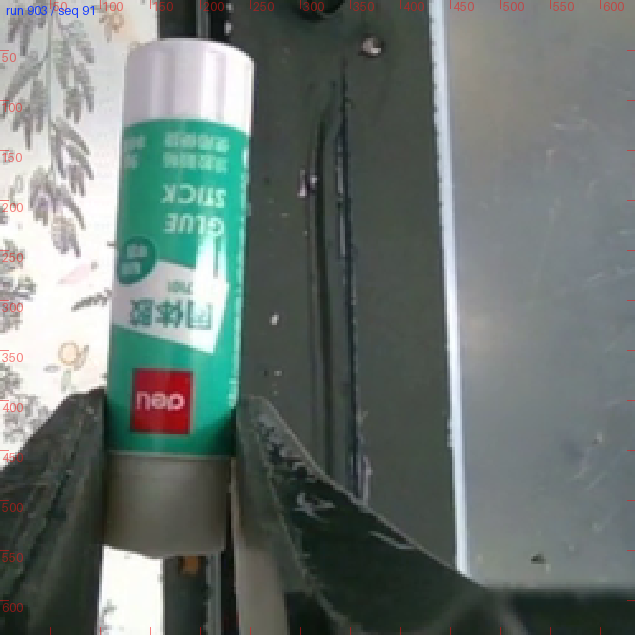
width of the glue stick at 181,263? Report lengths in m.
0.019 m
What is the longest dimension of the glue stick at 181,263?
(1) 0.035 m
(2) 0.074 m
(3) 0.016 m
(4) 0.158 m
(2)
